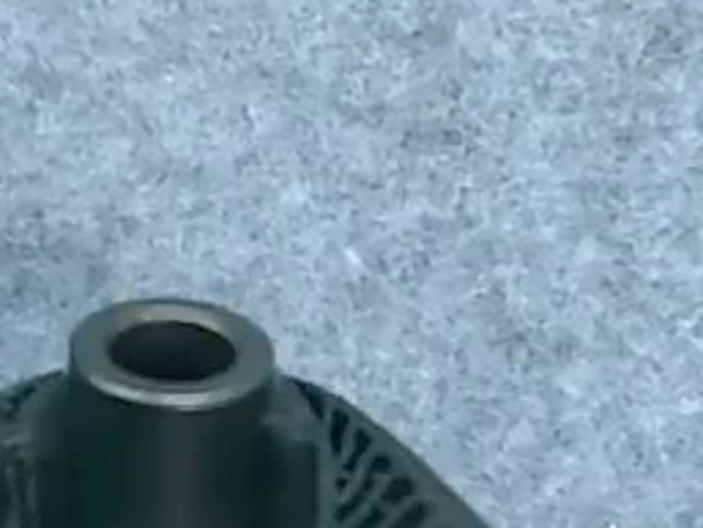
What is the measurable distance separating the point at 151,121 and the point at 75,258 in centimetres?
2.1

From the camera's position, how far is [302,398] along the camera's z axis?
0.12 m

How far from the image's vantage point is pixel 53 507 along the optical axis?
0.370ft

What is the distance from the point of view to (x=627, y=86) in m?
0.16

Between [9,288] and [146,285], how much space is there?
0.02m

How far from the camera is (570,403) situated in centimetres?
15.7

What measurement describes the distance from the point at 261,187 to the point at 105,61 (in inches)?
1.08

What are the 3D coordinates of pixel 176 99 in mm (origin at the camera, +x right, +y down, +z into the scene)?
(-23, -22, 162)

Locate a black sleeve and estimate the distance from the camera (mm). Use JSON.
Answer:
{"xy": [160, 488], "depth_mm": 110}

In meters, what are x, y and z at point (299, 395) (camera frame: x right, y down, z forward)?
(-0.005, 0.013, 0.121)

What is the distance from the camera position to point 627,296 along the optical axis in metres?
0.16

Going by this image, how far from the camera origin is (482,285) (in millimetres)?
158

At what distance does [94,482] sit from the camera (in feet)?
0.36

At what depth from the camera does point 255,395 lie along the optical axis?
11.1 cm

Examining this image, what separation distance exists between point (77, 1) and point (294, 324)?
0.173 ft

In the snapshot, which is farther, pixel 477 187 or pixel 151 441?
pixel 477 187

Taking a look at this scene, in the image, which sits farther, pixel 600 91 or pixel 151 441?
pixel 600 91
